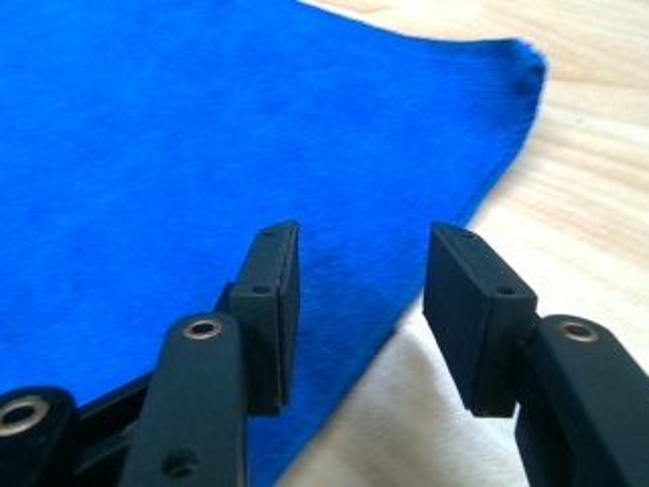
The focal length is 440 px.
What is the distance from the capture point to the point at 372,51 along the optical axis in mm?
199

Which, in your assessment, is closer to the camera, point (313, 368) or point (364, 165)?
point (313, 368)

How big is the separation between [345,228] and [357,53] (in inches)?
3.69

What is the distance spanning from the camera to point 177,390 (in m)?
0.057

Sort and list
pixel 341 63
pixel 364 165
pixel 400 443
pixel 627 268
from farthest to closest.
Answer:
pixel 341 63
pixel 364 165
pixel 627 268
pixel 400 443

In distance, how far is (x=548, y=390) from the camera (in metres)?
0.062

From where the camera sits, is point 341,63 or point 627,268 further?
point 341,63

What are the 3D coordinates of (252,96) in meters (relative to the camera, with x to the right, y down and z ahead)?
(-0.031, -0.064, 0.190)

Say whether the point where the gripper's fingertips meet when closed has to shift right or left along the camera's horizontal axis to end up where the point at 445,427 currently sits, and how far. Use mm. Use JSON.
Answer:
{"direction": "right", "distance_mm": 22}

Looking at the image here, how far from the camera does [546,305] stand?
13.2 cm

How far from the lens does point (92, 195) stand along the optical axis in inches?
6.51

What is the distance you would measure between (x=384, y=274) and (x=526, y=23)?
145 mm

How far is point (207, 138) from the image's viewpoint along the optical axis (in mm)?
179

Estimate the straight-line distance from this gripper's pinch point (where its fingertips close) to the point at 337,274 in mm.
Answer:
31

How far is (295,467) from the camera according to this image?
0.113 m

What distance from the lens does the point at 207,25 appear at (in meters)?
0.216

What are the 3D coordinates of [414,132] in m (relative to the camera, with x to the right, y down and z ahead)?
(0.036, -0.044, 0.173)

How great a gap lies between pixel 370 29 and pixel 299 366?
16.1cm

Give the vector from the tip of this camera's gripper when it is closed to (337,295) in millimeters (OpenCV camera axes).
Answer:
(-6, 10, 26)

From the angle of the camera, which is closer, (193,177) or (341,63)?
(193,177)

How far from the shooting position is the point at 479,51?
0.610ft

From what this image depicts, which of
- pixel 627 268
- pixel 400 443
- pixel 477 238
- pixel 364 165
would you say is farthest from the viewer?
pixel 364 165

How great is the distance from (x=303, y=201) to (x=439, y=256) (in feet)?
0.249

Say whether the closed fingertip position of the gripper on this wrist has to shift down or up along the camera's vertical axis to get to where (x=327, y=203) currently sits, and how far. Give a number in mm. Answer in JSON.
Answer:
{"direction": "up", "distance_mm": 21}

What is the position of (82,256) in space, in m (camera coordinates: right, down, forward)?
(-0.083, 0.004, 0.151)

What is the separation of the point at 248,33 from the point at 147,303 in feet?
0.461

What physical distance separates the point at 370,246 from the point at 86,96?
0.477 ft
